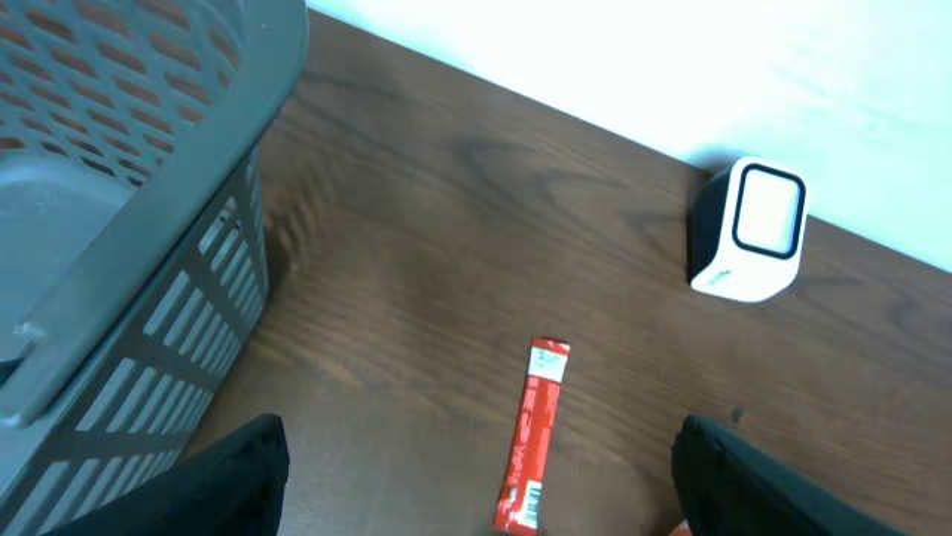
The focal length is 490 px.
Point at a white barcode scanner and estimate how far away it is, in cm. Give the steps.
Position in the image: (748, 215)
Edges: (735, 300), (756, 158)
Apparent size = sqrt((756 - 735)^2 + (300 - 158)^2) = 144 px
Actual size ≈ 14.1 cm
Distance from the camera = focal length * actual size / apparent size = 490 * 14.1 / 144 = 48.0 cm
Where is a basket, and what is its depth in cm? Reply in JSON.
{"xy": [146, 82], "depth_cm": 24.8}
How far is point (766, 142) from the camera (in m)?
0.51
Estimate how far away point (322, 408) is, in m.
0.38
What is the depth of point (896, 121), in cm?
44.5
